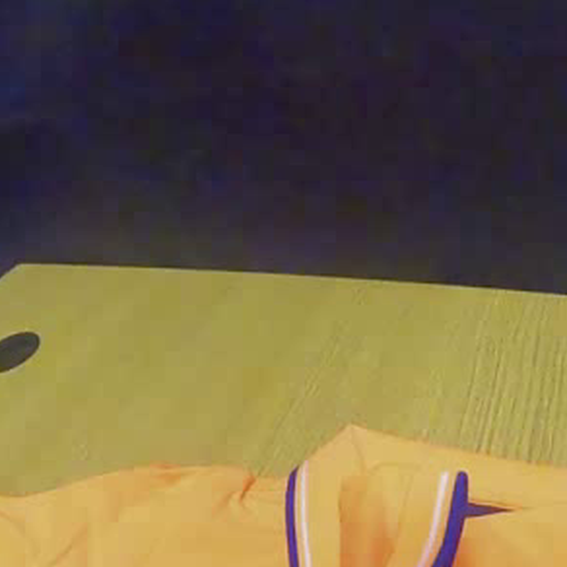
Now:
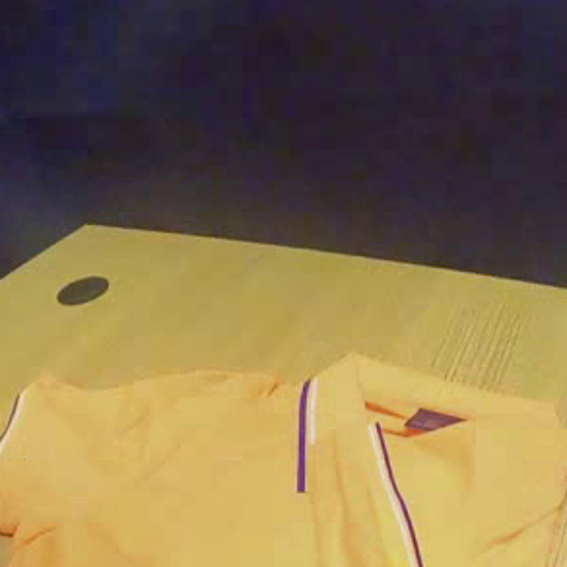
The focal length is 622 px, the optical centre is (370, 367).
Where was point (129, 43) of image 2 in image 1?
[39, 42]
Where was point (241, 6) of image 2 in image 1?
out of view
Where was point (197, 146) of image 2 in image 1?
[131, 157]
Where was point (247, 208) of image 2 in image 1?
[201, 227]
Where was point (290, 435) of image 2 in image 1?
[277, 558]
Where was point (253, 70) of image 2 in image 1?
[187, 55]
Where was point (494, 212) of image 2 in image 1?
[511, 208]
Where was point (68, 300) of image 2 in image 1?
out of view
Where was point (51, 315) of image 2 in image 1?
out of view
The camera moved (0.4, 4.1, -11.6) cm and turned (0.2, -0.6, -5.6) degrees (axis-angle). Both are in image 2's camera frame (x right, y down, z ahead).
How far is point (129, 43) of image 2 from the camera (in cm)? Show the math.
Same point in image 1: (39, 42)
Lens distortion: too large to triangulate
Depth by eye: about 52.0 cm
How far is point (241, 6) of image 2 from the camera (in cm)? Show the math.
Same point in image 1: out of view, so can't triangulate
Depth by eye: about 45.9 cm
